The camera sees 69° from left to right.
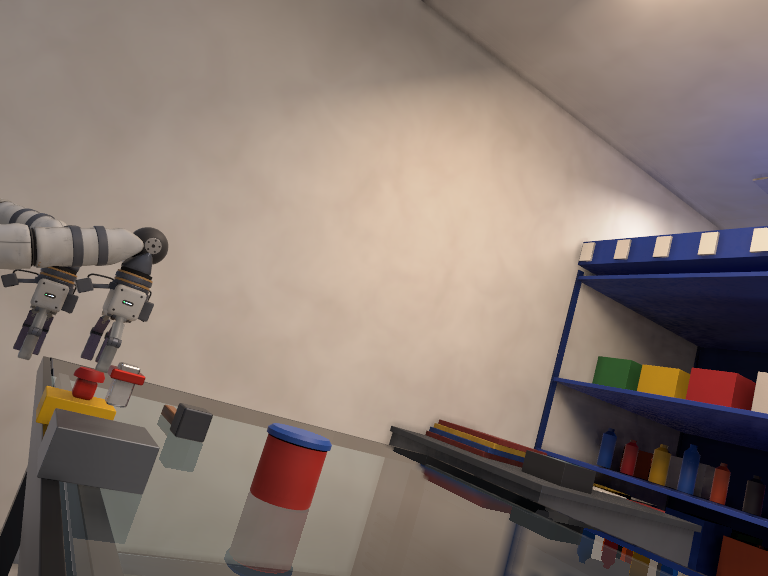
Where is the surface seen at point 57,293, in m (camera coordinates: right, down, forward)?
(-0.614, 0.010, 1.056)

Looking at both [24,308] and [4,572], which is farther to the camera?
[24,308]

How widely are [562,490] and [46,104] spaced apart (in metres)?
2.54

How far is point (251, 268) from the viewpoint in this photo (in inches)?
104.77

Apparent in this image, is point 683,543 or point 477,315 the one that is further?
point 477,315

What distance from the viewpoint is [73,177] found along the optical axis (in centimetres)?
228.0

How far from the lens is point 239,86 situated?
8.639 ft

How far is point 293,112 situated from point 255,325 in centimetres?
106.3

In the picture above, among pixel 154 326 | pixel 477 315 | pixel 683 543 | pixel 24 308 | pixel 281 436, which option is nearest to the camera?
pixel 281 436

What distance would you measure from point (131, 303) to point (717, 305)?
3.54 metres

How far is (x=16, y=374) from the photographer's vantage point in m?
2.18

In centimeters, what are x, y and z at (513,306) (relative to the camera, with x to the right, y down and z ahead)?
(81.5, 11.6, 353.3)

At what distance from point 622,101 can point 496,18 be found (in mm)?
997

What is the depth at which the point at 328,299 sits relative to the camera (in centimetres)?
286.9

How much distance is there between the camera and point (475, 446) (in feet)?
9.34

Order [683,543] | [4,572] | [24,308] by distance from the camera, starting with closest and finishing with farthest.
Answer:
[4,572]
[24,308]
[683,543]

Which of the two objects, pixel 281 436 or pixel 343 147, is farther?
pixel 343 147

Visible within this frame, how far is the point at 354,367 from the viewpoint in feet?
9.67

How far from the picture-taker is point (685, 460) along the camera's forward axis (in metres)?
3.32

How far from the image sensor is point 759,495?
2993 mm

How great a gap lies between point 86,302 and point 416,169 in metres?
1.79

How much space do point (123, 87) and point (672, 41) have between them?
2.68 meters

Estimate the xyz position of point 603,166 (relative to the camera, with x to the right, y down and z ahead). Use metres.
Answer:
(1.558, -0.862, 3.984)
